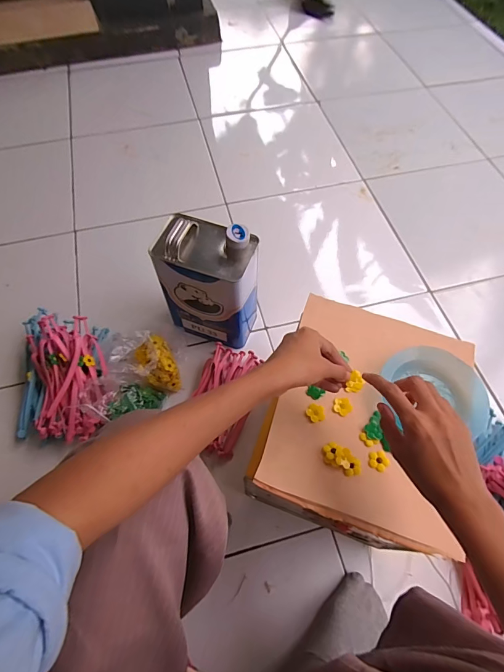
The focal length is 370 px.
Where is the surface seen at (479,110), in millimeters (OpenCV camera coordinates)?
(737, -734, 1193)

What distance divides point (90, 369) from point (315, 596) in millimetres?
526

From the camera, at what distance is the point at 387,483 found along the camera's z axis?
0.427 meters

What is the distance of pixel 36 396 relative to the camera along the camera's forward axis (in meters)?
0.665

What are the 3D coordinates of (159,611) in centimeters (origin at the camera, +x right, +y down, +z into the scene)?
(-8.1, 24.0, 32.1)

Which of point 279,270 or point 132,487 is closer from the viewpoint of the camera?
point 132,487

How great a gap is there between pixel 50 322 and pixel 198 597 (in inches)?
19.96

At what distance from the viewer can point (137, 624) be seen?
0.310 meters

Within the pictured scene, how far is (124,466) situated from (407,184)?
1.117 metres

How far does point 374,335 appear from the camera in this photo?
0.539 m

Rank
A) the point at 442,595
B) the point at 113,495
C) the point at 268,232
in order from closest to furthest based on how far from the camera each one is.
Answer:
the point at 113,495, the point at 442,595, the point at 268,232

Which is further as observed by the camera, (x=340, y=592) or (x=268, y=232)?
(x=268, y=232)

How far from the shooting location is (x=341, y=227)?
3.337 ft

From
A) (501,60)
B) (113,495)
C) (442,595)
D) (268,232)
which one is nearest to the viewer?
(113,495)

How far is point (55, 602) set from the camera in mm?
203

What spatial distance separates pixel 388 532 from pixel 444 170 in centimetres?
100.9

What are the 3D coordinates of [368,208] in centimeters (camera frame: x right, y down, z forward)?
(31.2, -34.5, 98.9)

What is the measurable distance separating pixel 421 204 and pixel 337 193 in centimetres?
29.8

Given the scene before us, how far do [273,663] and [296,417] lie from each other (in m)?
0.376

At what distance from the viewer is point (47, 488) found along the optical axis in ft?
0.819

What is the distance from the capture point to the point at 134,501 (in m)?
0.260

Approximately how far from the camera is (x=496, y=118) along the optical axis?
3.885 ft

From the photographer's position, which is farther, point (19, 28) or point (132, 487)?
point (19, 28)
